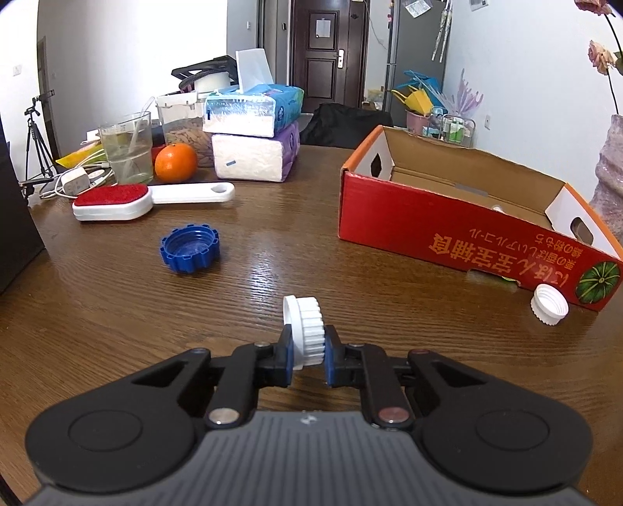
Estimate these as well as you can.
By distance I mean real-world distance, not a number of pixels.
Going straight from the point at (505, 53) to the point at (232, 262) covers 1.89m.
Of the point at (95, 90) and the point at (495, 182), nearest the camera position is the point at (495, 182).
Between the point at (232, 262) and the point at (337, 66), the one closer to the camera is the point at (232, 262).
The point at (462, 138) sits 1.67m from the camera.
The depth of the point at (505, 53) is 1.08m.
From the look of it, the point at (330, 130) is 1.60m from the camera.
